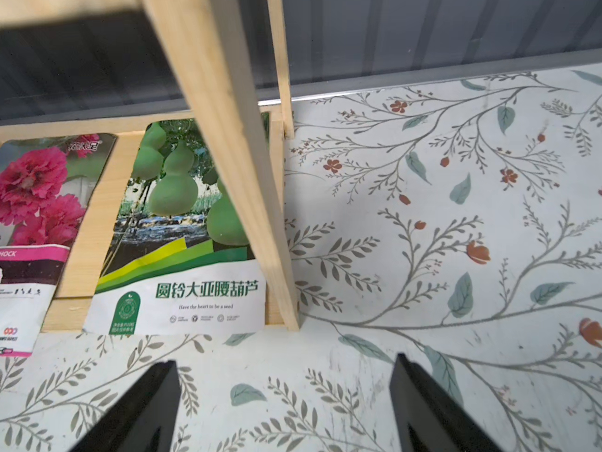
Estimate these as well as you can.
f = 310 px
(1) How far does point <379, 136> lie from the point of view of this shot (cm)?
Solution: 29.3 cm
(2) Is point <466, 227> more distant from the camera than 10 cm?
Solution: yes
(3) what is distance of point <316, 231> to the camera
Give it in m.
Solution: 0.255 m
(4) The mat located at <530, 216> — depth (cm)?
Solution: 25.0 cm
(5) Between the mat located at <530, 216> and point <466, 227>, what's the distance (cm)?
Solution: 5.0 cm
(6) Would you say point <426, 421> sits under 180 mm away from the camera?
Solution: yes
